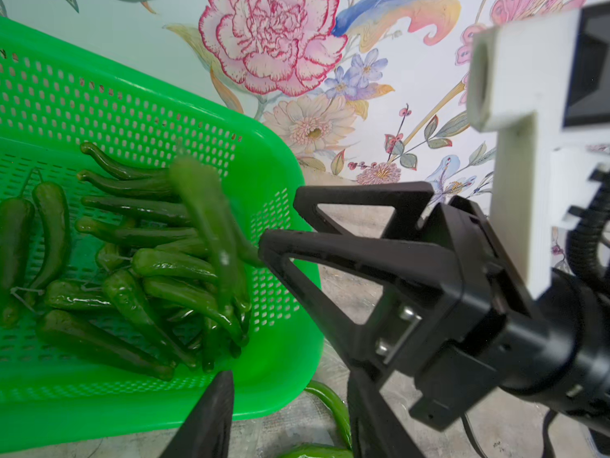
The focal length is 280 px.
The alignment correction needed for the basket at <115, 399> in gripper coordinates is 9.6 cm left and 5.5 cm down.
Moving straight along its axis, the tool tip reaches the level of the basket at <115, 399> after 3.2 cm.
